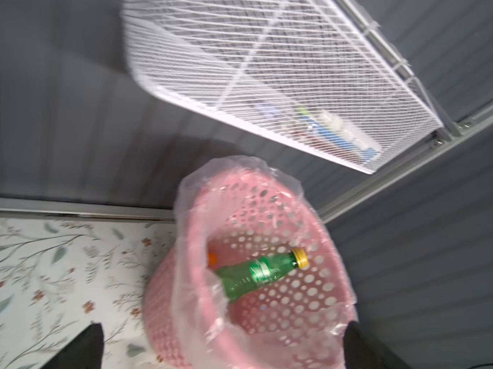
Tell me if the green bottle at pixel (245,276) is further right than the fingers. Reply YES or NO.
YES
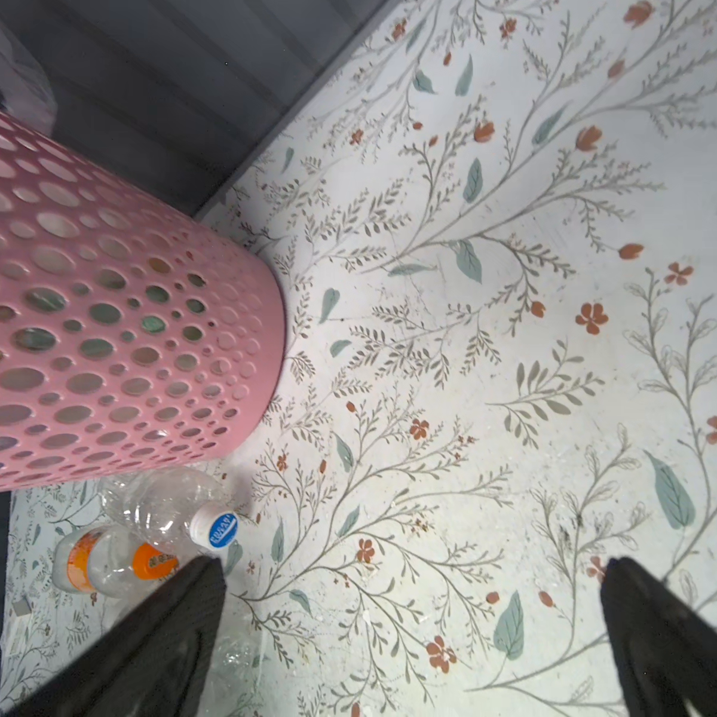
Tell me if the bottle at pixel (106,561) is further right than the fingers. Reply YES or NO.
NO
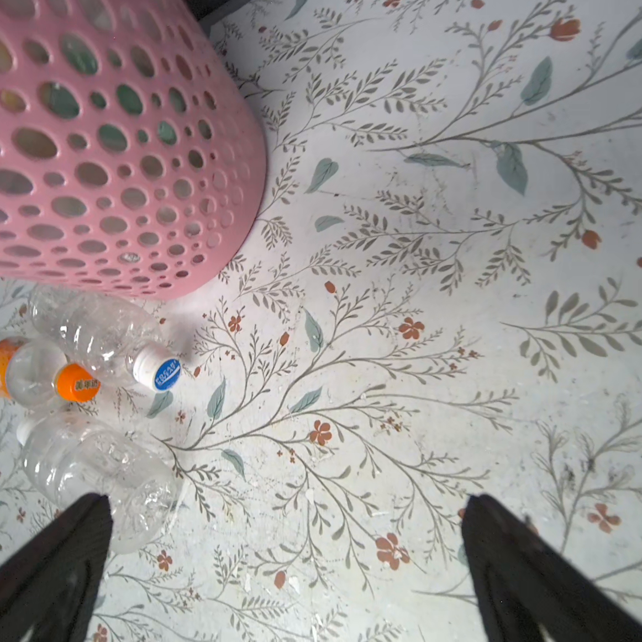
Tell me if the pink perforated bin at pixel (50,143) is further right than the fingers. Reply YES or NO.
NO
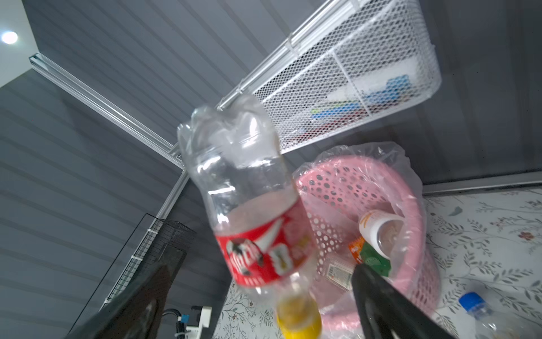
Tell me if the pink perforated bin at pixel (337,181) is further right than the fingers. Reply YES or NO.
YES
